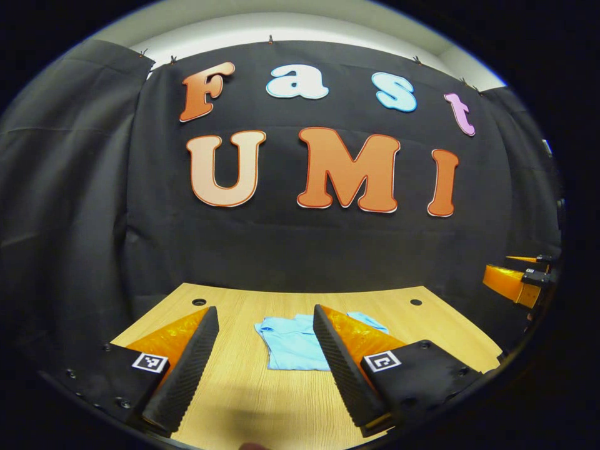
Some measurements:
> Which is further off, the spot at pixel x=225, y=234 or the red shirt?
not found
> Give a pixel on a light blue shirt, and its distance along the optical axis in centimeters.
x=290, y=344, 45.2 centimetres
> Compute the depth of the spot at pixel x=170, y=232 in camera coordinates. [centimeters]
70.2
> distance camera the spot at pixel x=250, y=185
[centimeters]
68.5
